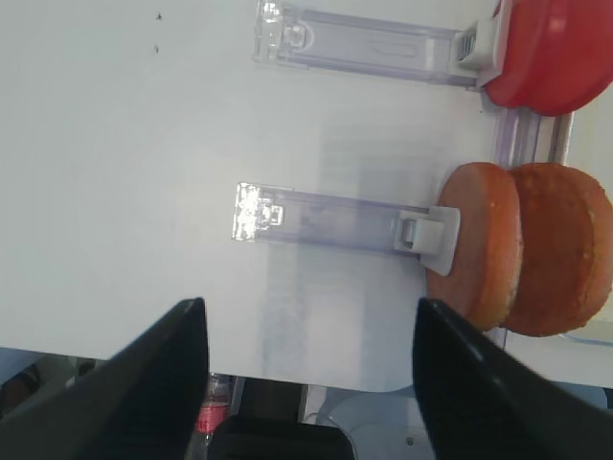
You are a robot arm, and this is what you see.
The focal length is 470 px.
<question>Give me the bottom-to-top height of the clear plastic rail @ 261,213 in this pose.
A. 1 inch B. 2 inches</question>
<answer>B</answer>
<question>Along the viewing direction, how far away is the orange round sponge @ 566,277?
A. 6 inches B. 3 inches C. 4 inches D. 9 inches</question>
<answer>D</answer>
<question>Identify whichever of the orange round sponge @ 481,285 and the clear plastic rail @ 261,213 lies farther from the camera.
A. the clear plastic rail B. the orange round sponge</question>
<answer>A</answer>
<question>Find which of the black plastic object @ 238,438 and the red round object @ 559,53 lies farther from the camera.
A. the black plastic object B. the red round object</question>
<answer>A</answer>
